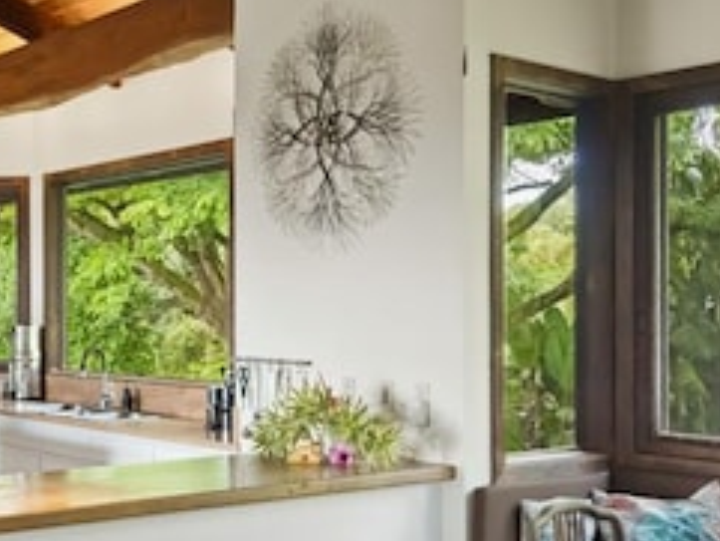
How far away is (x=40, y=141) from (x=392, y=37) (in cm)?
342

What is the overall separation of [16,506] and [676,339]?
2536 mm

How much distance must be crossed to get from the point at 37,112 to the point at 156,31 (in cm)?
190

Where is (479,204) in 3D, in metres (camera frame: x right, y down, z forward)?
(0.38, -0.21, 3.96)

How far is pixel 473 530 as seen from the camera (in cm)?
394

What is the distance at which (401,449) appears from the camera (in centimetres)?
406

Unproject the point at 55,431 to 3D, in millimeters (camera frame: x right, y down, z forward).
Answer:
(-1511, 799, 5710)

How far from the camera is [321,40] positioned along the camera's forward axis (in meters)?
4.38

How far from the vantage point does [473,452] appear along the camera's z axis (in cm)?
396

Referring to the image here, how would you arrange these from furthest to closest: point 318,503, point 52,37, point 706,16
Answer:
point 52,37, point 706,16, point 318,503

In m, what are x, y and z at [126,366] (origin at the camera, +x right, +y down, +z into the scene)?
(-1.28, 0.52, 6.39)

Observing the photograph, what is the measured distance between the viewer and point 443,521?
13.1ft

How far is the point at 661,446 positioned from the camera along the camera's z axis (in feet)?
14.4

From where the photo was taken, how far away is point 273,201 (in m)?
4.56

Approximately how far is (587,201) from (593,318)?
1.43 ft

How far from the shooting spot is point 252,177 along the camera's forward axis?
15.3 feet

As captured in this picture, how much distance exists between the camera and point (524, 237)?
4375 mm

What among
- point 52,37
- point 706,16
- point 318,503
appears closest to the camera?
point 318,503

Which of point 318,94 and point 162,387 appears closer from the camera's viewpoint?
point 318,94

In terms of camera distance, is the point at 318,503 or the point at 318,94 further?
the point at 318,94

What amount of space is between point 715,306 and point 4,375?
4386mm

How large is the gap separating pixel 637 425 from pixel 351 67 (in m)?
1.67
